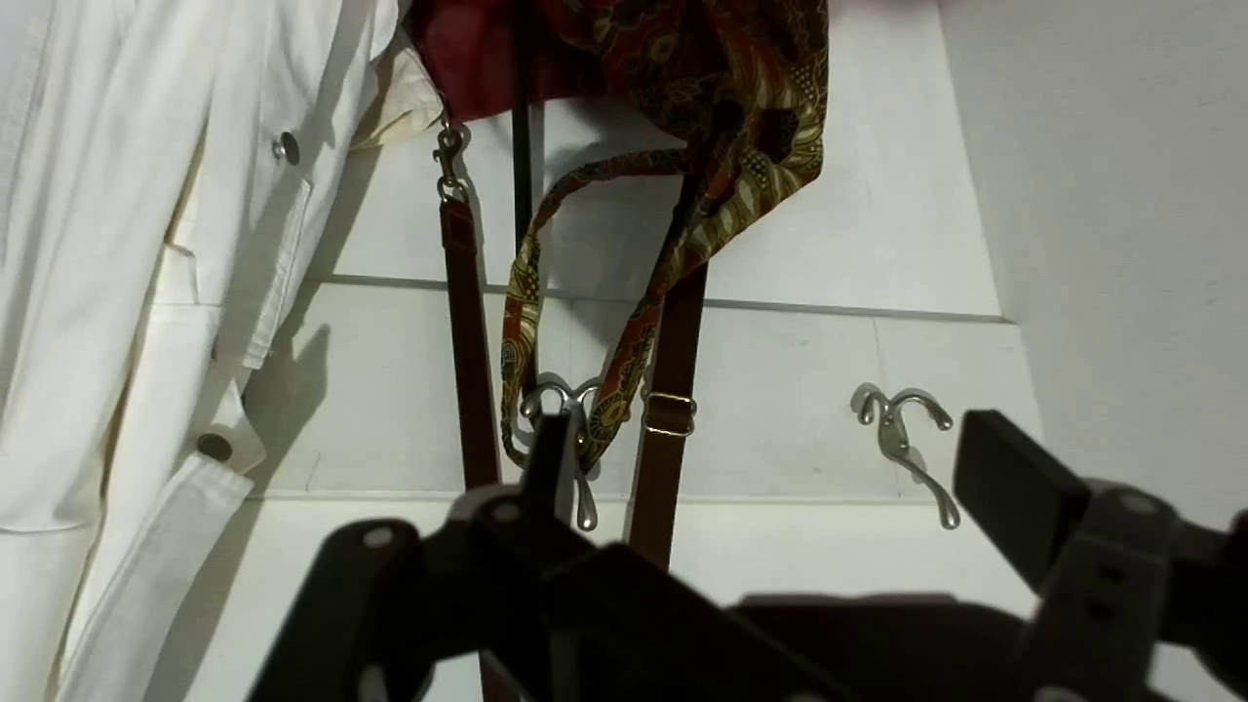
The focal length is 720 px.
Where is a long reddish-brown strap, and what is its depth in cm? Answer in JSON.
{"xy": [673, 390], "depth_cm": 44.3}
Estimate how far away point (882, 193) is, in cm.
59.0
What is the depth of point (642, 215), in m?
0.528
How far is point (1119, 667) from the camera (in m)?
0.074
